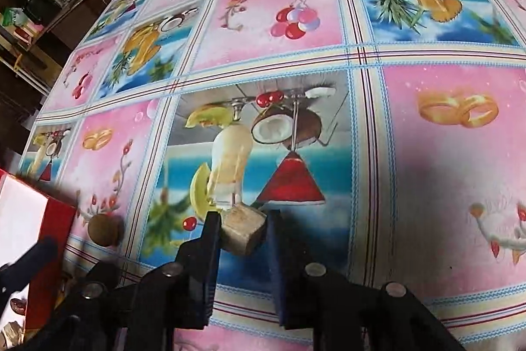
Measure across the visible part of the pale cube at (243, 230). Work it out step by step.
True size: about 2.4 cm
Opposite edges: (243, 203), (243, 256)
Size in pixels = 256 - 203 = 53 px
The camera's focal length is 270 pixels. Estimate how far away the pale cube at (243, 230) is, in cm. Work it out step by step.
Distance = focal length * true size / size in pixels = 270 * 2.4 / 53 = 12.2 cm
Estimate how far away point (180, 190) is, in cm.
16.0
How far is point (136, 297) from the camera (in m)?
0.064
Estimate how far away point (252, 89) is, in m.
0.171
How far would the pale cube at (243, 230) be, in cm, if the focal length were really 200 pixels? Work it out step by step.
Distance = focal length * true size / size in pixels = 200 * 2.4 / 53 = 9.1 cm
